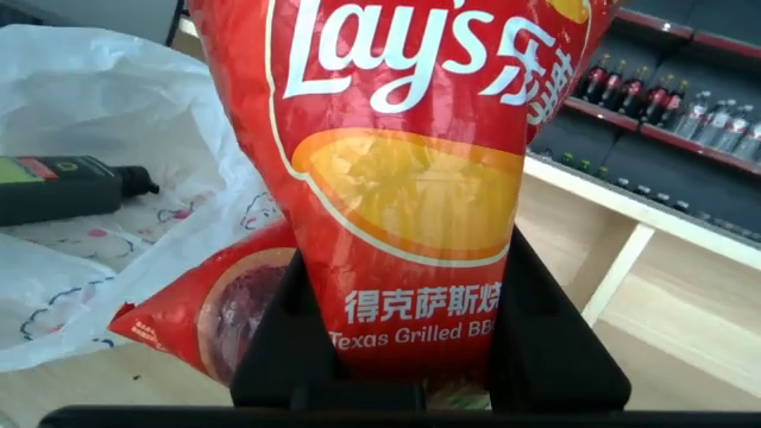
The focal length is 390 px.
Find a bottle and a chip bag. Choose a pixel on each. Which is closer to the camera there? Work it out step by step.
Bottle: at (609, 96), depth ~ 209.4 cm
Chip bag: at (392, 95), depth ~ 6.6 cm
Depths: 6.6 < 209.4
Closer: chip bag
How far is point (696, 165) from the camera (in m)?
1.990
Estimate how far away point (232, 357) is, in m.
0.093
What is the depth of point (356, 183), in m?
0.066
